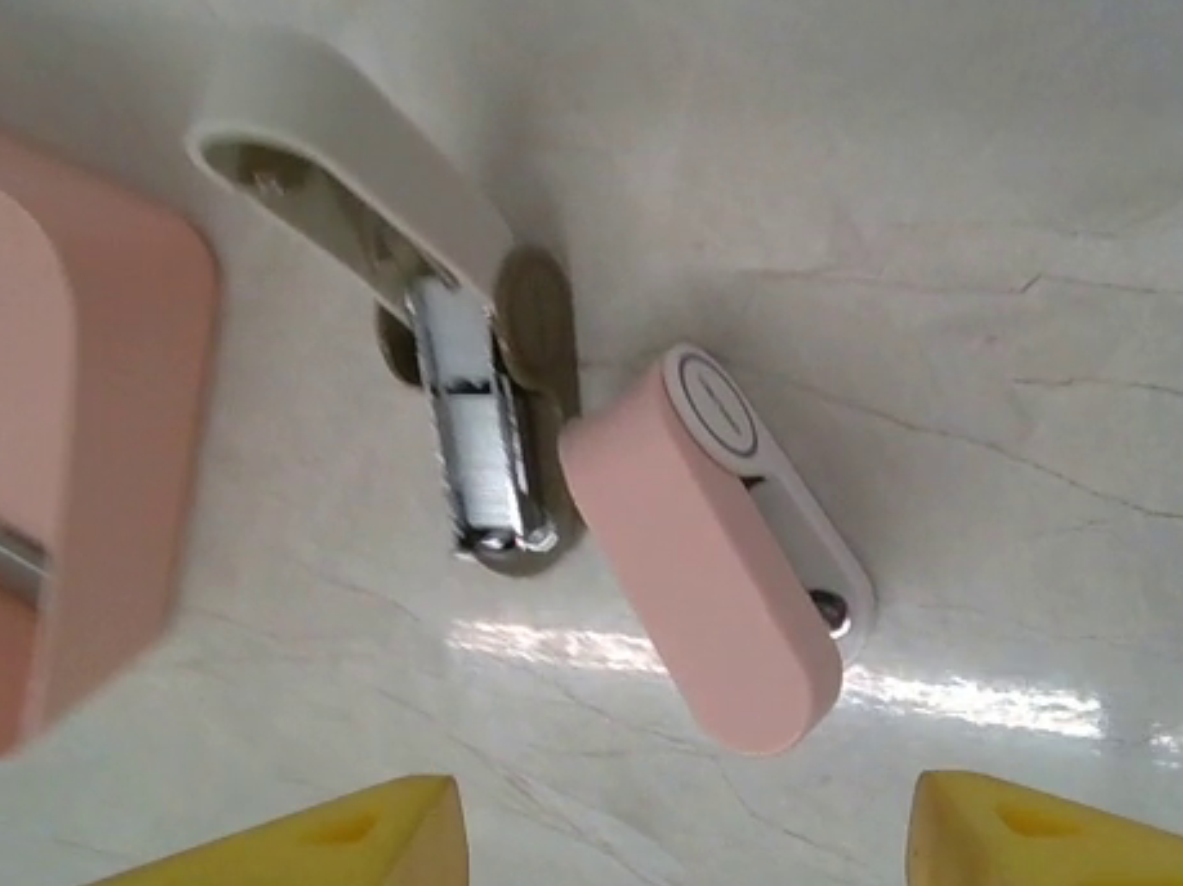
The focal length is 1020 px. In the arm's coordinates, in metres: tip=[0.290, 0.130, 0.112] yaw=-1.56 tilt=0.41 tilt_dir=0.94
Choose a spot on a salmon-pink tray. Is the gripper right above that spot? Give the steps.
Salmon-pink tray: at (34, 315)
Spot straight below the gripper: (859, 523)
Gap right in the image ≈ -0.198 m
Gap up in the image ≈ 0.035 m
Image right, in the arm's axes = (cos(yaw), sin(yaw)) = (cos(-1.56), sin(-1.56)) = (0.011, -1.000)
Image up, in the arm's axes = (-sin(yaw), cos(yaw)) = (1.000, 0.011)
Move = gap right × image right + gap up × image up = -0.198 × (0.011, -1.000) + 0.035 × (1.000, 0.011) = (0.033, 0.198) m
Target = tip + move = (0.290, 0.130) + (0.033, 0.198) = (0.323, 0.328) m
Distance to move = √(0.033² + 0.198²) = 0.201 m
Lined up (within 0.02 m)? 0.201 ≥ 0.02, so no
